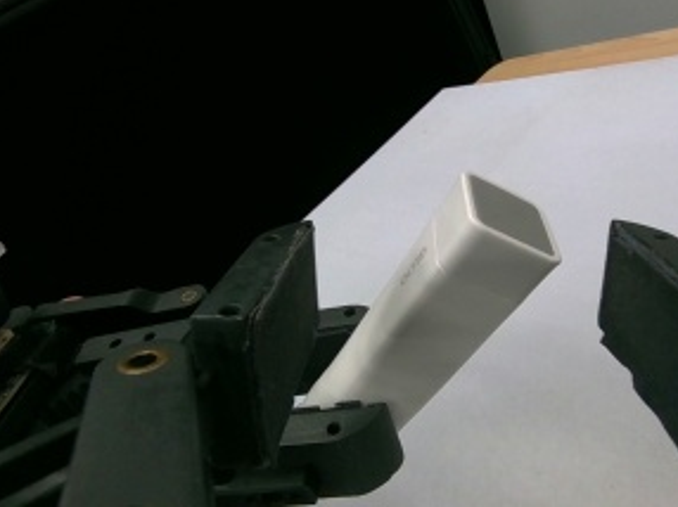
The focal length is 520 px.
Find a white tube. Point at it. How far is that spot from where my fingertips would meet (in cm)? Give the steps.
Where the fingertips would meet: at (457, 252), depth ~ 11.2 cm
White tube: at (482, 259), depth ~ 8.8 cm
Forward = object depth - fingertip depth = 8.8 - 11.2 = -2.4 cm
Right of the fingertips ~ 0.2 cm
Down from the fingertips ~ 0.0 cm
Total distance = sqrt(forward**2 + right**2 + down**2) = sqrt((-2.4)**2 + 0.2**2 + 0.0**2) = 2.4 cm
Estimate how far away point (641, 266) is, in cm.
8.7
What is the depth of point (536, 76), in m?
0.508
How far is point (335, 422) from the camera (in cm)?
10.9
